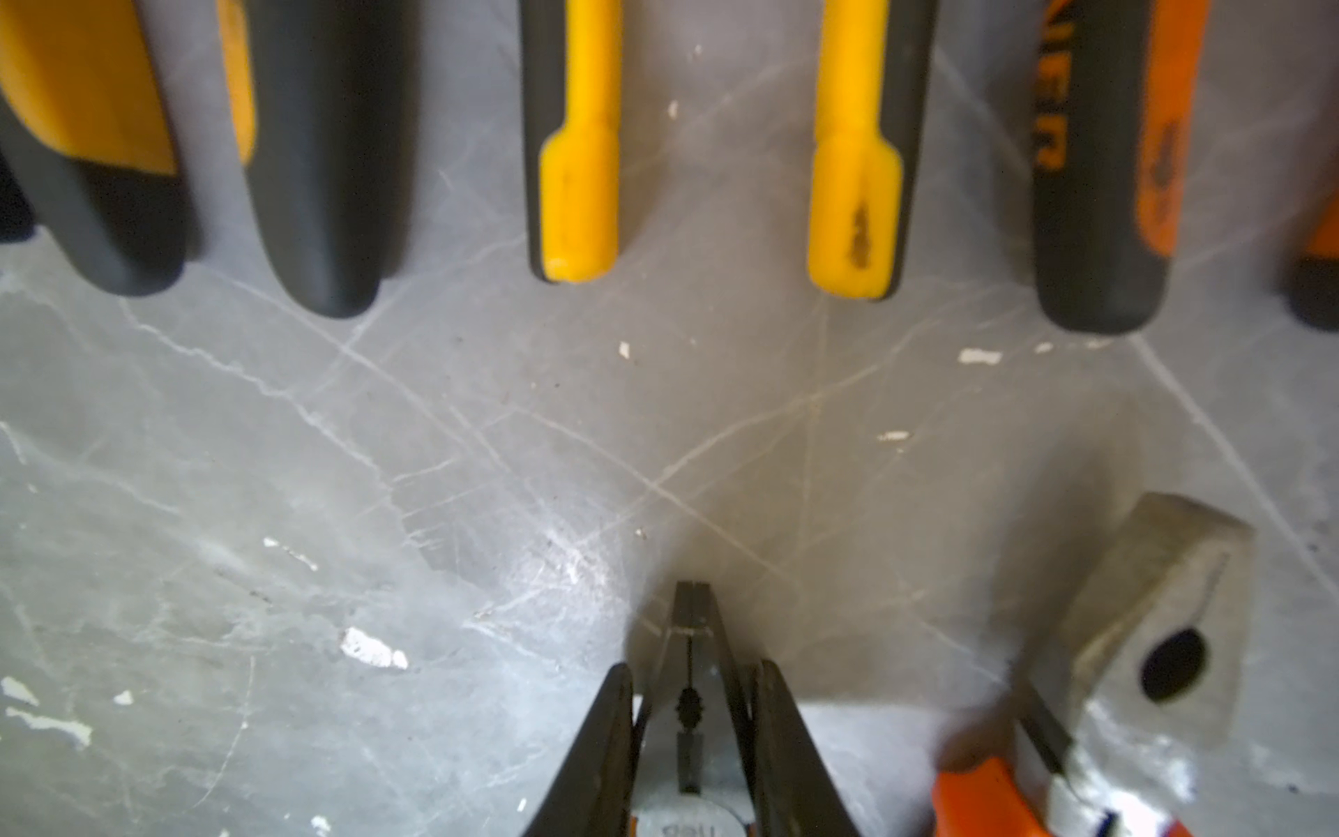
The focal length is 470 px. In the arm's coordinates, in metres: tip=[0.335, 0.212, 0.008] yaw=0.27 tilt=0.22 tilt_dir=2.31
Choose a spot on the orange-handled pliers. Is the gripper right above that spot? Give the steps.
Orange-handled pliers: at (1137, 672)
Spot straight below the gripper: (685, 689)
Gap right in the picture ~ 0.068 m
Gap up in the picture ~ 0.023 m
Picture right, in the arm's axes = (cos(yaw), sin(yaw)) = (cos(0.27), sin(0.27)) = (0.964, 0.267)
Picture up, in the arm's axes = (-sin(yaw), cos(yaw)) = (-0.267, 0.964)
Move = gap right * picture right + gap up * picture up = 0.068 * (0.964, 0.267) + 0.023 * (-0.267, 0.964) = (0.059, 0.040) m
New position = tip + move = (0.335, 0.212) + (0.059, 0.040) = (0.394, 0.252) m
Length of the move = sqrt(0.059**2 + 0.040**2) = 0.071 m
Lined up (within 0.02 m)? 0.071 >= 0.02, so no
